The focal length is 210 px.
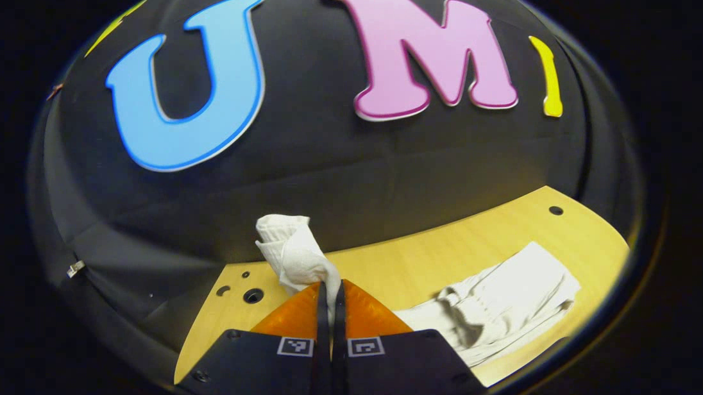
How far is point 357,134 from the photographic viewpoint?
0.28m

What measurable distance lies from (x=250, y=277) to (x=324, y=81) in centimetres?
51.3

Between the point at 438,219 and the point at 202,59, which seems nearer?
the point at 202,59

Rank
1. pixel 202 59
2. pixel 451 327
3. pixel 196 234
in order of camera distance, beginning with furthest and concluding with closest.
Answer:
pixel 196 234
pixel 451 327
pixel 202 59

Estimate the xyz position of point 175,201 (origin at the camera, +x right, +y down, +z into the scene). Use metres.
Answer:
(-0.336, 0.011, 0.287)

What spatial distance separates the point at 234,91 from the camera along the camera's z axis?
8.01 inches

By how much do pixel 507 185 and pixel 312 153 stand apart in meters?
0.50

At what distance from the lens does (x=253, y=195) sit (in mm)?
319

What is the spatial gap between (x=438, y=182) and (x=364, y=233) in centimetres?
19.5

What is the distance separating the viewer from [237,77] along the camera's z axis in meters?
0.19

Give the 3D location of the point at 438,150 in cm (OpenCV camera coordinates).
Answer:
(15.1, -9.0, 32.3)

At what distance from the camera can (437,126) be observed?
0.965ft

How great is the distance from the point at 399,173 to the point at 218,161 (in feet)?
0.97

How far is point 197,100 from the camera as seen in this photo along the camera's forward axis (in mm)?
193

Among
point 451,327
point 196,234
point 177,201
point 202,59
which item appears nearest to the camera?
point 202,59

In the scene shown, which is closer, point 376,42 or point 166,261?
point 376,42

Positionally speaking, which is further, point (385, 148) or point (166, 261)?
point (166, 261)

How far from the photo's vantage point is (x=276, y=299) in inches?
14.57

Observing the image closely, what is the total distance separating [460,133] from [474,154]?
0.224 ft

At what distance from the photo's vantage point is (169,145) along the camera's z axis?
212mm

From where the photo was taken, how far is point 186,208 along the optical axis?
0.31 m

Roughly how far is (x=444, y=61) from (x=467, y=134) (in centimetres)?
15.1

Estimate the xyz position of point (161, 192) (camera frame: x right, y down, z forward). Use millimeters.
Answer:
(-360, -7, 266)
